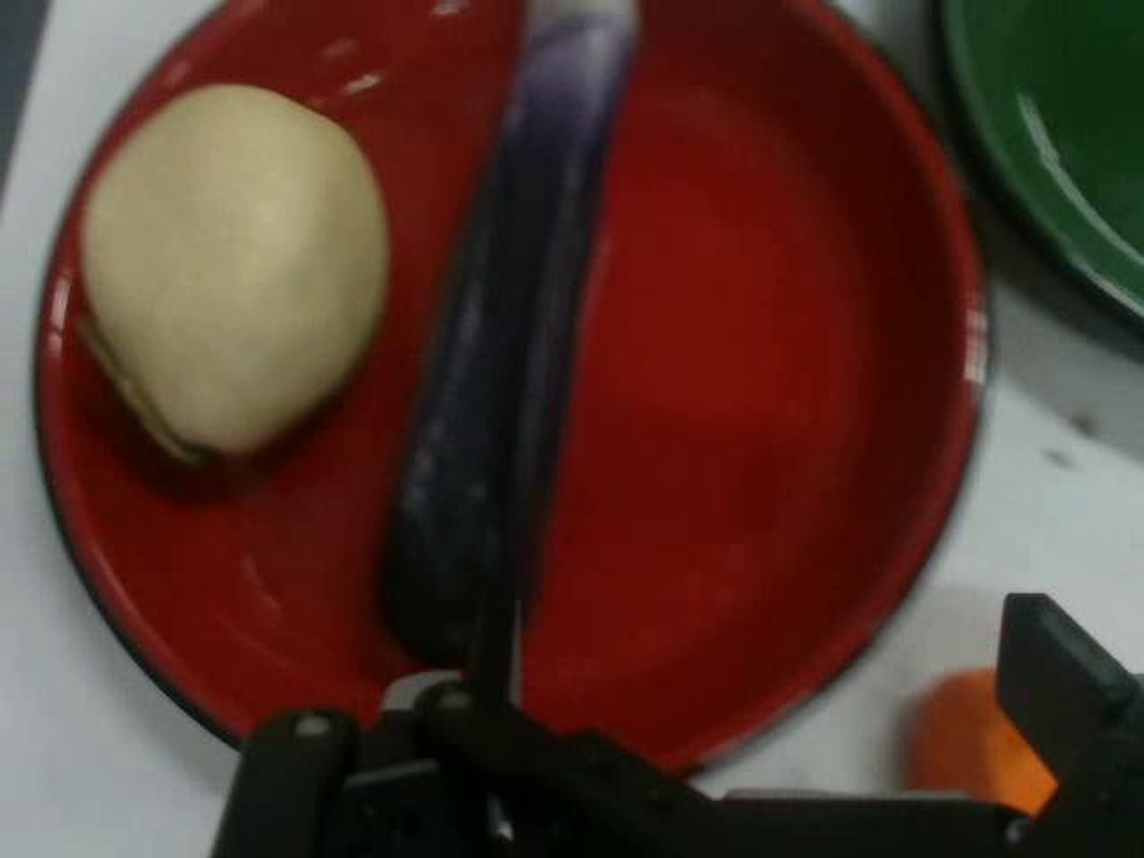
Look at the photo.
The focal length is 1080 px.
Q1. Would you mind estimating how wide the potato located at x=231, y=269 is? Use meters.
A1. 0.085 m.

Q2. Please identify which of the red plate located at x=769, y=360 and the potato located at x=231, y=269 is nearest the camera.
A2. The potato.

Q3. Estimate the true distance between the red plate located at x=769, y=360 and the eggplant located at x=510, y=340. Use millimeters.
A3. 77 mm.

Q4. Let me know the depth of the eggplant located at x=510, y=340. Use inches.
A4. 10.5 in.

